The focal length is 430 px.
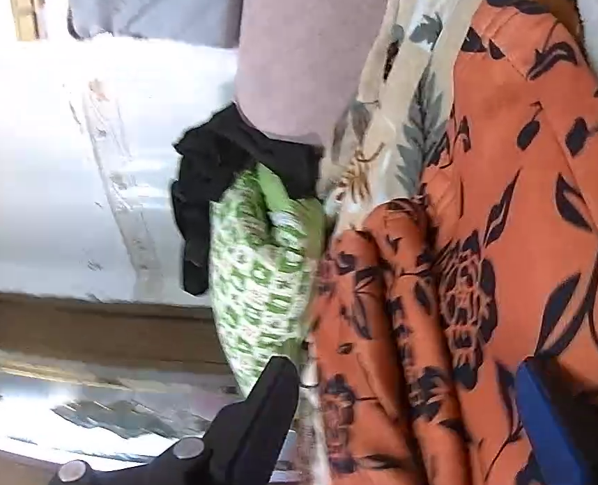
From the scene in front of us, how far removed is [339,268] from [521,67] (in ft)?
0.539

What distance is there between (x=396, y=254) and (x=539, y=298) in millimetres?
120

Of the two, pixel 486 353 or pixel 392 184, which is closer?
pixel 486 353

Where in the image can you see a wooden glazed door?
(45, 420)

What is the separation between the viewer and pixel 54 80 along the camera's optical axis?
827 mm

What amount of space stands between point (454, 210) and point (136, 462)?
1331 mm

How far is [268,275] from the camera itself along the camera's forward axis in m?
0.614

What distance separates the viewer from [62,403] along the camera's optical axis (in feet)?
4.034

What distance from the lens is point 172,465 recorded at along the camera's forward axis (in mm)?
75

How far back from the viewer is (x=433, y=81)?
280 millimetres

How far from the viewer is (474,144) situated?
176mm

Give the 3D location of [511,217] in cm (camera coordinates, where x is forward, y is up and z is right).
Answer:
(14.4, 1.0, 7.7)

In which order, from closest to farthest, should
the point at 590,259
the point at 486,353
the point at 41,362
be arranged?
the point at 590,259 → the point at 486,353 → the point at 41,362

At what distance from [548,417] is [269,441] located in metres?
0.065

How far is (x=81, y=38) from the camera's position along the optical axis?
0.699 meters

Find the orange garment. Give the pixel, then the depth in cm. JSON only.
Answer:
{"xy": [507, 245], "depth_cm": 14.6}

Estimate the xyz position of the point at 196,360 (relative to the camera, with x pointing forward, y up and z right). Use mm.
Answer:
(1380, -384, -354)

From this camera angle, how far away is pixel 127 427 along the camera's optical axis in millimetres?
1221

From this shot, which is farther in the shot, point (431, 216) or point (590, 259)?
point (431, 216)
